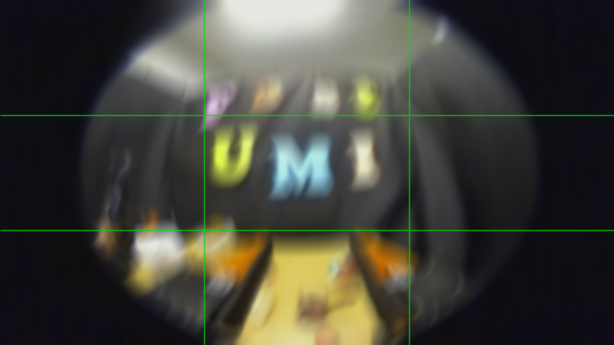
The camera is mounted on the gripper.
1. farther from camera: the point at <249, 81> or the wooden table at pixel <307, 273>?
The point at <249, 81>.
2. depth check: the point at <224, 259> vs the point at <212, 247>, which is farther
The point at <212, 247>.
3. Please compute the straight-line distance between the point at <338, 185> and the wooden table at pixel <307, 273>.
About 0.570 m.
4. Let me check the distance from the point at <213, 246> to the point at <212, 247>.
About 0.012 m.
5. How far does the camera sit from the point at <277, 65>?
About 1.938 m.
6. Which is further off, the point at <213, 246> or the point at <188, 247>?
The point at <188, 247>.
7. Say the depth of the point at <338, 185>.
About 0.889 m.
